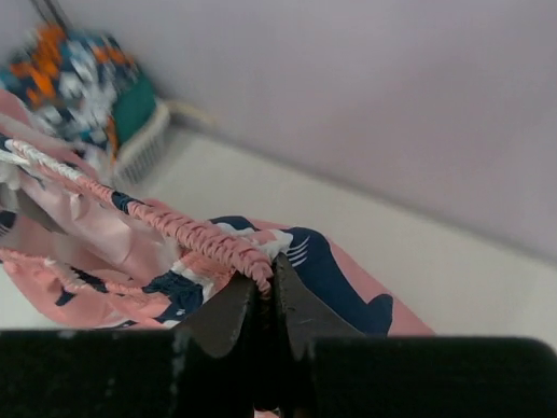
i need the depth for point <166, 77>
That's 704 millimeters.
i need the depth for point <401, 197>
That's 640 millimeters.
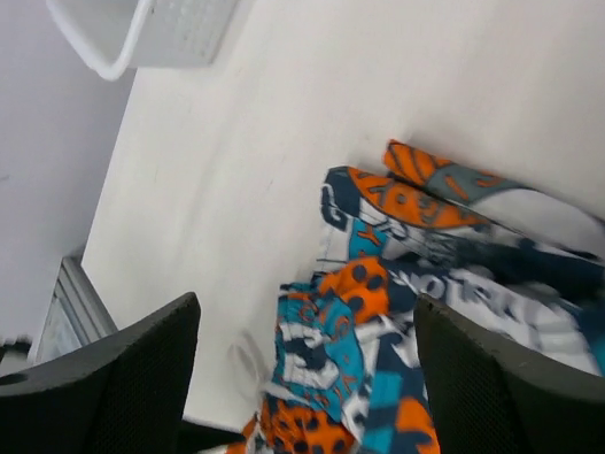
i need the depth for point <482, 64>
That's 270 millimeters.
i need the depth for point <398, 148>
That's 283 millimeters.
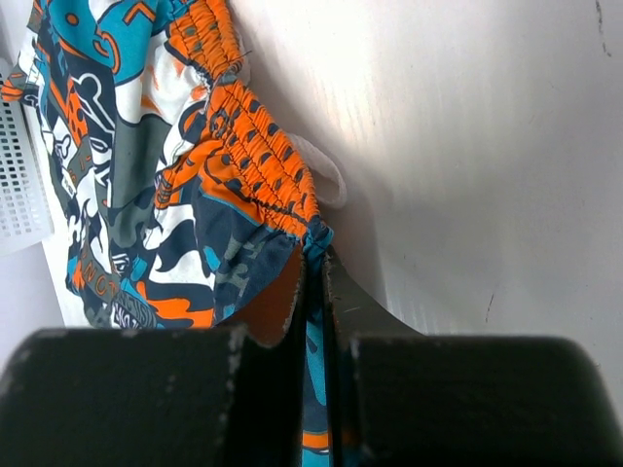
i need the depth for point <603, 35>
That's 99 millimeters.
i need the depth for point <368, 220>
That's 161 millimeters.
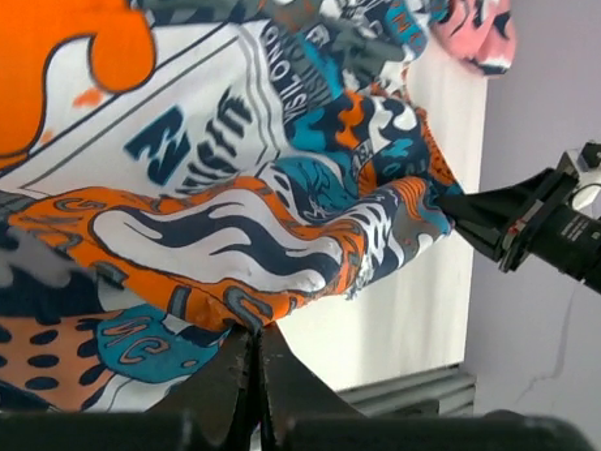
i need the depth for point <411, 287>
That's 658 millimeters.
i need the depth for point <353, 443>
That's 33 millimeters.
